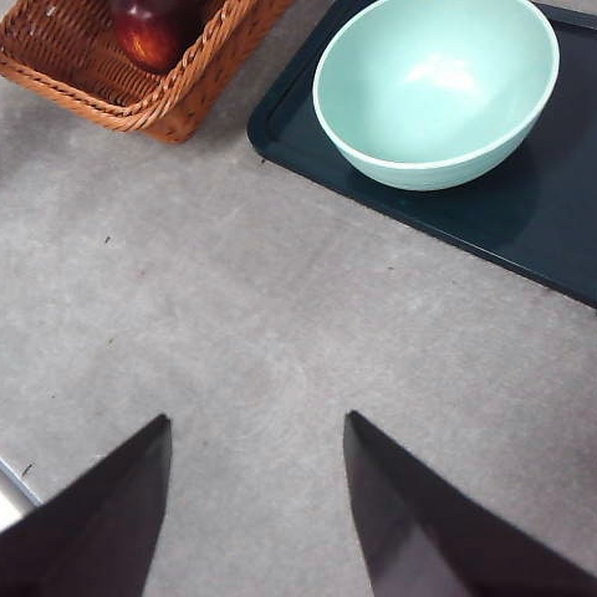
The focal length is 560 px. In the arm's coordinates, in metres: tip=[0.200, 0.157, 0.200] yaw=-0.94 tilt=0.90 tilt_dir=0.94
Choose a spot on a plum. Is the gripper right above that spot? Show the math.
Plum: pixel (149, 27)
Where the gripper would land: (386, 516)
Offset right in the picture ≈ -0.114 m
Offset up in the picture ≈ 0.301 m
Picture right, in the arm's axes = (cos(yaw), sin(yaw)) = (cos(-0.94), sin(-0.94)) = (0.590, -0.808)
Picture up, in the arm's axes = (-sin(yaw), cos(yaw)) = (0.808, 0.590)
Move = offset right · picture right + offset up · picture up = -0.114 · (0.590, -0.808) + 0.301 · (0.808, 0.590) = (0.176, 0.270) m
Target = tip + move = (0.200, 0.157) + (0.176, 0.270) = (0.376, 0.427) m
Length of the move = √(0.176² + 0.270²) = 0.322 m
Lined up (within 0.02 m)? 0.322 ≥ 0.02, so no
